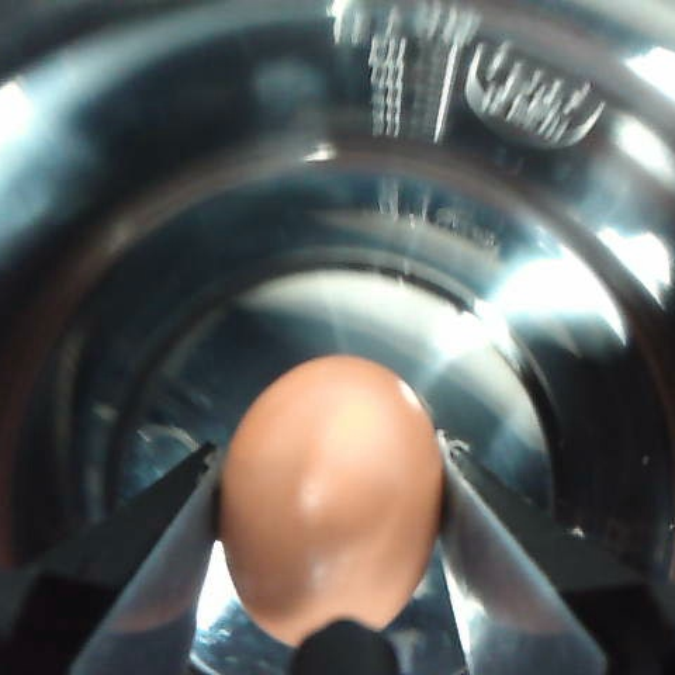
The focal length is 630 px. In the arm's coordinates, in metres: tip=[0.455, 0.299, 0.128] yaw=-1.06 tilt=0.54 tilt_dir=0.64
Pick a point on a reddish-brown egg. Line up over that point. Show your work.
Reddish-brown egg: pixel (329, 535)
Going straight down, the gripper lands at: (342, 488)
Gap right in the picture ≈ -0.001 m
Gap up in the picture ≈ -0.005 m
Picture right, in the arm's axes = (cos(yaw), sin(yaw)) = (cos(-1.06), sin(-1.06)) = (0.489, -0.872)
Picture up, in the arm's axes = (-sin(yaw), cos(yaw)) = (0.872, 0.489)
Move = gap right × picture right + gap up × picture up = -0.001 × (0.489, -0.872) + (-0.005) × (0.872, 0.489) = (-0.005, -0.002) m
Goal = tip + move = (0.455, 0.299) + (-0.005, -0.002) = (0.450, 0.297) m
Distance to move = √((-0.005)² + (-0.002)²) = 0.005 m
Lined up before moving (within 0.02 m)? 0.005 < 0.02, so yes
